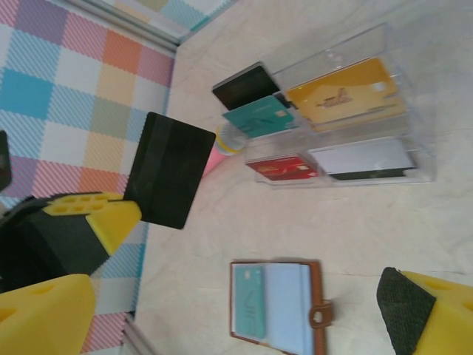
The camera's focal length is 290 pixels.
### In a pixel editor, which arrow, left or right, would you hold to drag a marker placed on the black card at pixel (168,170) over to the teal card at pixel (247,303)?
right

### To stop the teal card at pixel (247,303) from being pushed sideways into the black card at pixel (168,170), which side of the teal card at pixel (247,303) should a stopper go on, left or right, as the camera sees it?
left

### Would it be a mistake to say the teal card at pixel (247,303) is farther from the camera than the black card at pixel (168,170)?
no

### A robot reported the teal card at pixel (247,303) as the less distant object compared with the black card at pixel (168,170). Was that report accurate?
no

